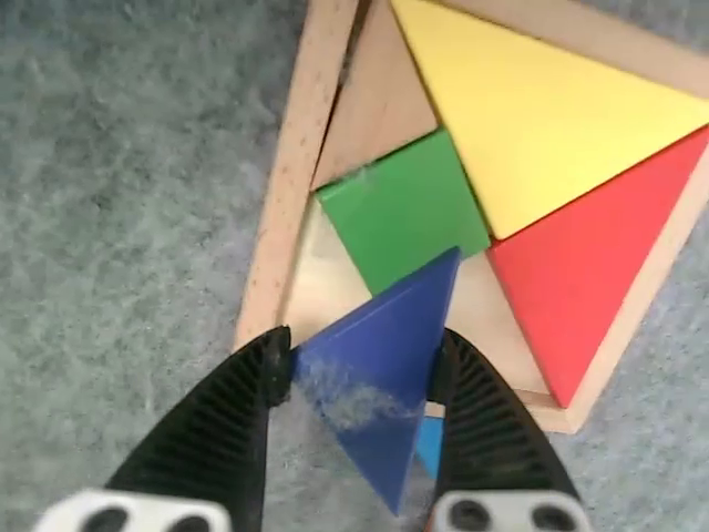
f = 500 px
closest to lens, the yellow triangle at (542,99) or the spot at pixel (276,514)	the yellow triangle at (542,99)
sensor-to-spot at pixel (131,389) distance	0.148 m
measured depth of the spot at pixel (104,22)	0.110 m
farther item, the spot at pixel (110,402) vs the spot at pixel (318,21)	the spot at pixel (110,402)
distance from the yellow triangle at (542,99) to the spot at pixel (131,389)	0.139 m
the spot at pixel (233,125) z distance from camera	0.124 m
